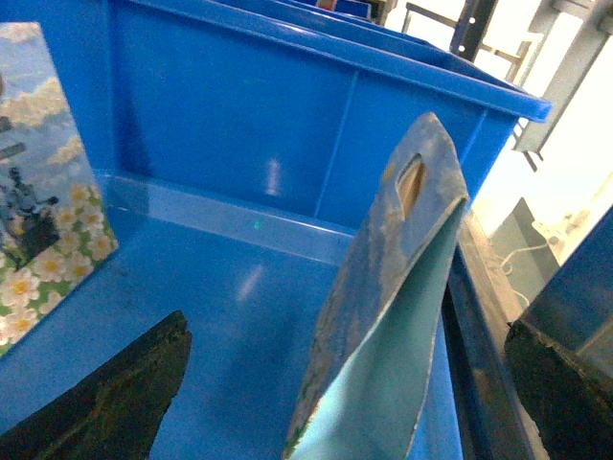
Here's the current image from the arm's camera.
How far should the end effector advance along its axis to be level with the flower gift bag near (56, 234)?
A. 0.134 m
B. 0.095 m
A. 0.134 m
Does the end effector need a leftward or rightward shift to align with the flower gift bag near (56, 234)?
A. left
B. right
A. left
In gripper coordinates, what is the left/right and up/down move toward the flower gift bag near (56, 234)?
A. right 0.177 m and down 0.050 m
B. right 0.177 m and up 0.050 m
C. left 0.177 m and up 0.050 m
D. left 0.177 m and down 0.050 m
D. left 0.177 m and down 0.050 m
